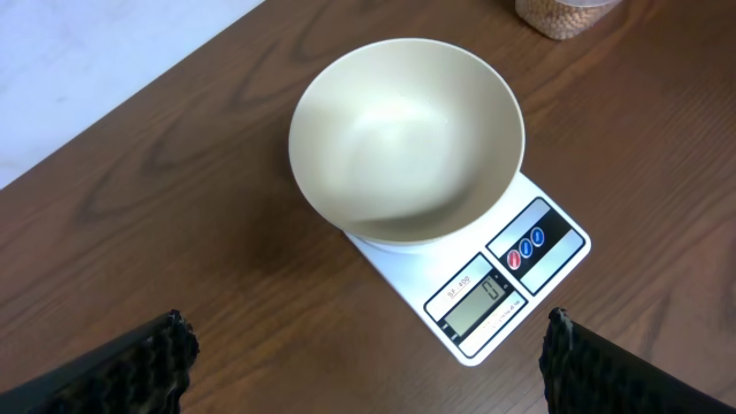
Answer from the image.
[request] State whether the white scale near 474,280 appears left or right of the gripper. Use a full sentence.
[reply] In the photo, the white scale near 474,280 is found to the right of the gripper.
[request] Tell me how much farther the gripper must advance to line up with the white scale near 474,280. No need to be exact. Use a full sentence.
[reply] Depth-wise, along the approach, the white scale near 474,280 lies in front of the fingers by 7 in.
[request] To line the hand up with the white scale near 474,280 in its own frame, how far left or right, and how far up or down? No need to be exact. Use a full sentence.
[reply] It's 3 in right and 5 in down in the gripper's frame.
